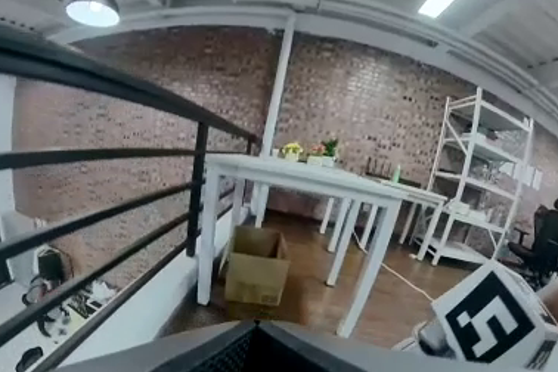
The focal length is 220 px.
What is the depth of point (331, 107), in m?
2.278
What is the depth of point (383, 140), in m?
2.282
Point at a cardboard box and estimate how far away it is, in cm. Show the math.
Location: (257, 267)
Edges: (228, 262), (288, 269)
Size in the image = √((288 − 228)² + (269 − 262)²) = 60 px
Actual size ≈ 29.0 cm
Distance = focal length × actual size ÷ size in the image = 220 × 29.0 ÷ 60 = 106.3 cm
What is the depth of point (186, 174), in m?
2.769
